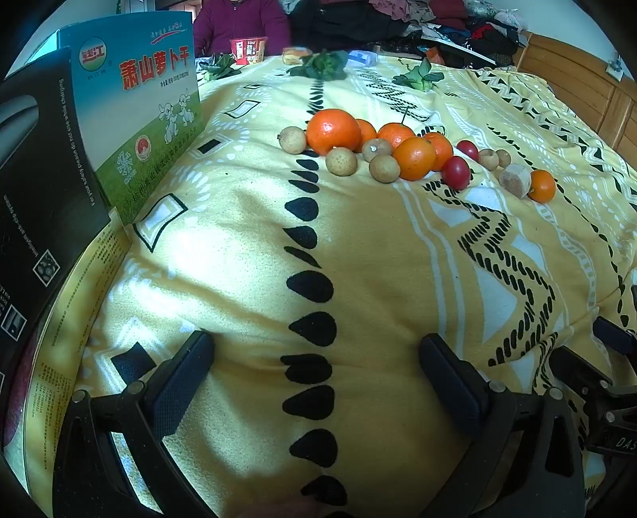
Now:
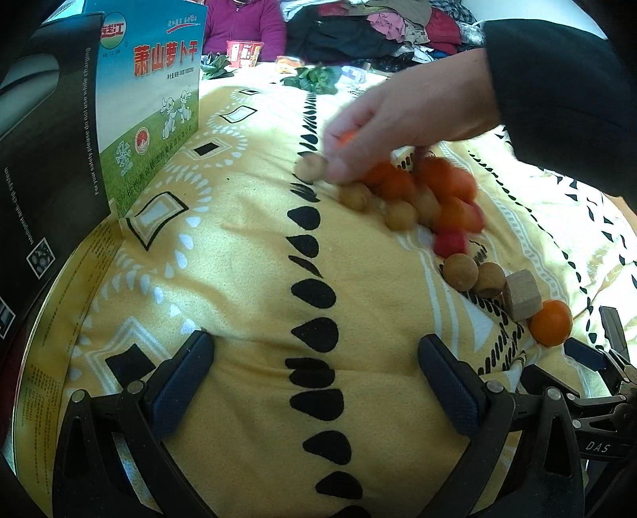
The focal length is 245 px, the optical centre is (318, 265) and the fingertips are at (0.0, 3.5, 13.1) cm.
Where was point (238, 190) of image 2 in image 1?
[235, 184]
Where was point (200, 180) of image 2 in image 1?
[201, 178]
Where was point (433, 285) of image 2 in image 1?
[439, 273]
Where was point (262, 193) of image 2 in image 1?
[259, 186]
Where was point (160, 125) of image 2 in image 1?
[161, 131]
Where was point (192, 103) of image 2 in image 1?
[192, 105]
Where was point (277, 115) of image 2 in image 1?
[281, 104]
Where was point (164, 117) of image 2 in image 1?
[164, 123]
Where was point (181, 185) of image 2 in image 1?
[183, 186]
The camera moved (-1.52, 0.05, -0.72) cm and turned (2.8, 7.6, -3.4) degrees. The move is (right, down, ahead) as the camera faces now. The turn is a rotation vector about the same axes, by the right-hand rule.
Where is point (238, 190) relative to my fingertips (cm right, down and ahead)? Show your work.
Same point in image 1: (235, 184)
Lens distortion: small
Without the rotation = (235, 184) rotated by (-2.8, -7.6, 3.4) degrees = (203, 187)
Disparity in x = 203 - 238 = -35 px
Pixels from centre = 203 - 318 = -115 px
Depth = (focal length * move right - pixels from centre * move ahead) / disparity = (245 * (-1.52) - (-115) * (-0.72)) / (-35) = (-372.4 - 82.8) / (-35) = -455.2 / (-35) = 13.0 cm
Right of the camera: about -4.6 cm
Down from the camera: about -4.3 cm
Offset = (right, down, depth) - fingertips = (-4.6, -4.3, 13.0) - (0.0, 3.5, 13.1) = (-4.6, -7.8, -0.1) cm
If I closed now, would that point be between the fingertips? no
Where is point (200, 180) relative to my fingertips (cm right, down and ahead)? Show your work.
Same point in image 1: (201, 178)
Lens distortion: noticeable, but triangulation still works here
Without the rotation = (201, 178) rotated by (-2.8, -7.6, 3.4) degrees = (166, 177)
Disparity in x = 166 - 200 = -34 px
Pixels from centre = 166 - 318 = -152 px
Depth = (focal length * move right - pixels from centre * move ahead) / disparity = (245 * (-1.52) - (-152) * (-0.72)) / (-34) = (-372.4 - 109.44) / (-34) = -481.84 / (-34) = 14.2 cm
Right of the camera: about -7.8 cm
Down from the camera: about -5.6 cm
Offset = (right, down, depth) - fingertips = (-7.8, -5.6, 14.2) - (0.0, 3.5, 13.1) = (-7.8, -9.1, 1.1) cm
If I closed now, would that point be between the fingertips? no
